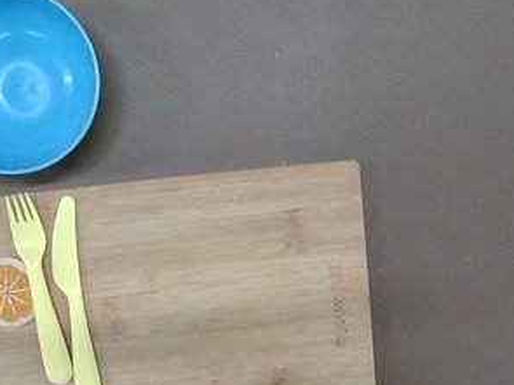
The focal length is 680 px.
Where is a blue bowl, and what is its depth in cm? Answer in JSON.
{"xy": [7, 81], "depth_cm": 52.6}
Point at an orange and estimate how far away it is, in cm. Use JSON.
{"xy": [2, 293], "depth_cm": 54.6}
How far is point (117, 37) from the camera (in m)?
0.536
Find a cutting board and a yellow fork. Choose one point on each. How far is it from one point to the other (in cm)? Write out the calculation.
Cutting board: at (227, 277), depth ≈ 55.3 cm
Yellow fork: at (30, 237), depth ≈ 53.8 cm
Gap in the image plane ≈ 16.0 cm
Depth gap = 55.3 - 53.8 = 1.5 cm
Distance = √(gap in the image plane² + depth gap²) = √(16.0² + 1.5²) = 16.1 cm
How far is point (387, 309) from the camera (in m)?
0.574
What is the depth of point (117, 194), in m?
0.541
